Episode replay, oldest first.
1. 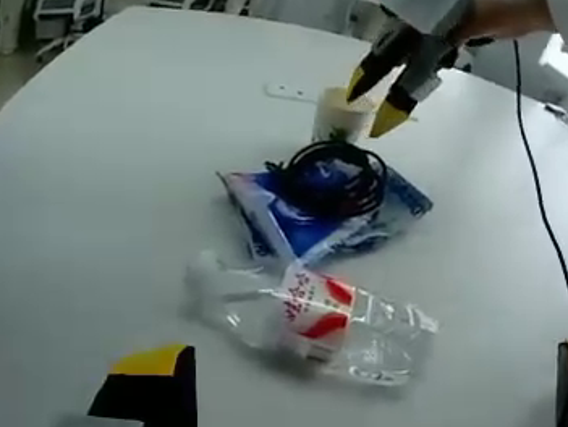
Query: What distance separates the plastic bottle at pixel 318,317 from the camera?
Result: 0.200m.
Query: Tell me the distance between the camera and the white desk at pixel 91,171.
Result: 0.332m.
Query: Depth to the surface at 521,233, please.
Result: 0.393m.
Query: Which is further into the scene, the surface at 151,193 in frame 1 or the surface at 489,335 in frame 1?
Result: The surface at 151,193 in frame 1.
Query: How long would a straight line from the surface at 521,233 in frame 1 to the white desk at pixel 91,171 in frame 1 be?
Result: 0.555m.
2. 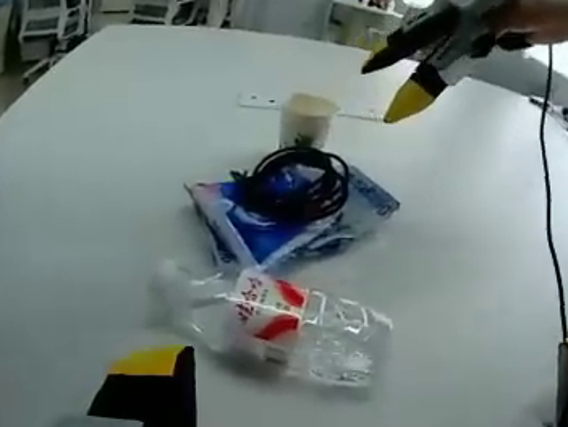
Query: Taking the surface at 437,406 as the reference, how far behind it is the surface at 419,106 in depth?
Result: 0.071m.
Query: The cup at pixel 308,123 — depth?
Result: 0.393m.
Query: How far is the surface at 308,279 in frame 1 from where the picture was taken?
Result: 0.219m.
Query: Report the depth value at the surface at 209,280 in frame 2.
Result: 0.266m.
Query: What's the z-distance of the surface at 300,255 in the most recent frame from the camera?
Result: 0.316m.
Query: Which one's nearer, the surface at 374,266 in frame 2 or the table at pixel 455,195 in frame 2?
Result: The surface at 374,266 in frame 2.
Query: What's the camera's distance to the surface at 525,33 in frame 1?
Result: 0.236m.
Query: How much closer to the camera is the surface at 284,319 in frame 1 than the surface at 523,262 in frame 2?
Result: 0.150m.
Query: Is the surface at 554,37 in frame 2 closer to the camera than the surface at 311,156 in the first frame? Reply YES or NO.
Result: YES.
